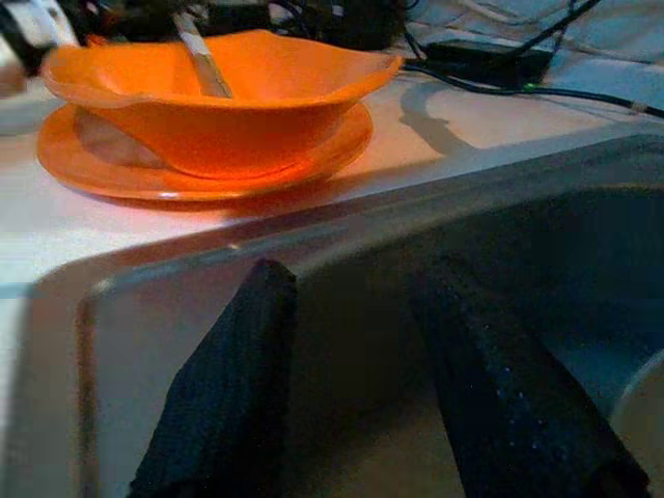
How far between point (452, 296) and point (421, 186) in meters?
0.173

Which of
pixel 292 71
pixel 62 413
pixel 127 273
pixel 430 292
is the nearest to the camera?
pixel 430 292

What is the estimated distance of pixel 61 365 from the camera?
13.1 centimetres

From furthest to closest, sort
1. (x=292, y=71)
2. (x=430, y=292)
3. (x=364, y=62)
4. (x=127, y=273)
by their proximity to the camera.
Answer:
(x=292, y=71) → (x=364, y=62) → (x=127, y=273) → (x=430, y=292)

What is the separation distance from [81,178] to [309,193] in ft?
0.406

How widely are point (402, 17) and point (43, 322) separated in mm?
609

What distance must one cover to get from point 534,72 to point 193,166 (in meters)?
0.377

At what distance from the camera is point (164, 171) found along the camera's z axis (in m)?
0.239

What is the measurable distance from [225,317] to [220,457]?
2.7 centimetres

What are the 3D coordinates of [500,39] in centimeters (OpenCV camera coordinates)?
(20.0, -23.9, 47.7)

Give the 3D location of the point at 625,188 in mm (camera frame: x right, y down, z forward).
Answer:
(189, -37, 261)

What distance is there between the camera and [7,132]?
315mm

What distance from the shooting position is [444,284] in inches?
3.33

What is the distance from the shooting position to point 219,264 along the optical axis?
0.178 meters

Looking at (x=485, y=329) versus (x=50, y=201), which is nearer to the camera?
(x=485, y=329)

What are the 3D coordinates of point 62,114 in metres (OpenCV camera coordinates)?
(-0.185, -0.091, 0.287)

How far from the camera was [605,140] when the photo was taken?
0.306m

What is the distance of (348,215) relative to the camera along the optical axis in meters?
0.215

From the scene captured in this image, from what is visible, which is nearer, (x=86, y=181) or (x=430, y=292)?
(x=430, y=292)

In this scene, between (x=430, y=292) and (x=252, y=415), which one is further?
(x=430, y=292)

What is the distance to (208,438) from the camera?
58mm

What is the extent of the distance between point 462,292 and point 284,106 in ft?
0.409

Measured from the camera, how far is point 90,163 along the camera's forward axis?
241mm
